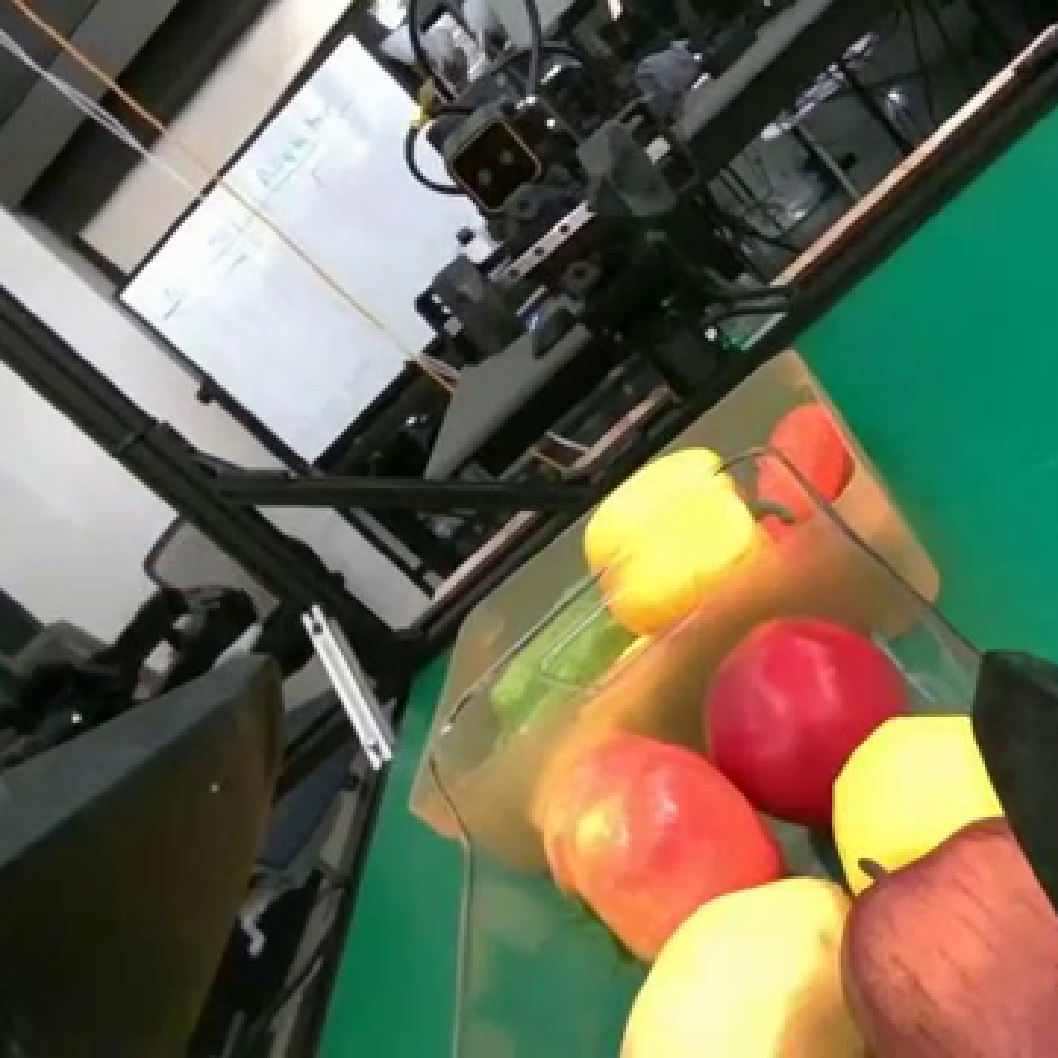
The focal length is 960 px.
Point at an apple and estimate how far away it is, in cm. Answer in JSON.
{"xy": [809, 686], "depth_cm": 30.7}
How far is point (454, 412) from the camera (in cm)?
137.2
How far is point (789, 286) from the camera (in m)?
0.76
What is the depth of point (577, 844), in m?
0.30
